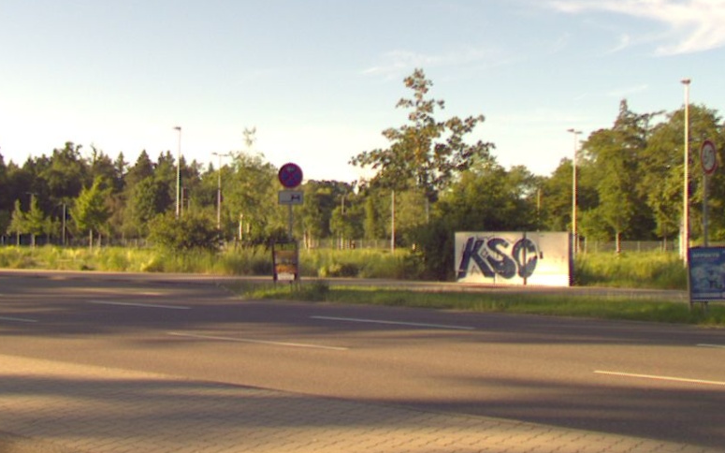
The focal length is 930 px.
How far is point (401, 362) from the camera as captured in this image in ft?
34.6

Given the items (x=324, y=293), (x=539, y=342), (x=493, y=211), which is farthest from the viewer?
(x=493, y=211)

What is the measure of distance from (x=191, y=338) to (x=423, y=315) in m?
5.86

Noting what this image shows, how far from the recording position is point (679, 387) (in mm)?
9205

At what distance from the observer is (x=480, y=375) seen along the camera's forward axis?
9.58 metres

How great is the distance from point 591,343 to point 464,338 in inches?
63.5

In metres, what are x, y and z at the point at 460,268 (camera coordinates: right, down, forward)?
(2.68, 1.13, 27.14)

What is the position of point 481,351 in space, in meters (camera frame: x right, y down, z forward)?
(1.40, 1.47, 11.76)

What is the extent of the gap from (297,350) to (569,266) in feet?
50.7

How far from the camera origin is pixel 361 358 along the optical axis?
10.8 m

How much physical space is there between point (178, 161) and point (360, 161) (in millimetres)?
30974

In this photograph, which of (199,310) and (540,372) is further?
(199,310)

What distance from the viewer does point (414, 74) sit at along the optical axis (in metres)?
29.4

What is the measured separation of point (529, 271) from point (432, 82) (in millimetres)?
6571

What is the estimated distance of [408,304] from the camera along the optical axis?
1925 centimetres

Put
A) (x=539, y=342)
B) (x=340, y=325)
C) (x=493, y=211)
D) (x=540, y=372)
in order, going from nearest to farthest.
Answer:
(x=540, y=372)
(x=539, y=342)
(x=340, y=325)
(x=493, y=211)

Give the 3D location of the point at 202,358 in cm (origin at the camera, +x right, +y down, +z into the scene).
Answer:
(-181, 145, 1046)

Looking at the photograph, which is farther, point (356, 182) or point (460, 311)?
point (356, 182)

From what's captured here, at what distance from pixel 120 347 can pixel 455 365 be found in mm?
4210

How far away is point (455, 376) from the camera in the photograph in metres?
9.47

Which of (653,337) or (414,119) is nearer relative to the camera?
(653,337)

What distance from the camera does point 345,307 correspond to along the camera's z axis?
1967 centimetres

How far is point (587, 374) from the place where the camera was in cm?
986
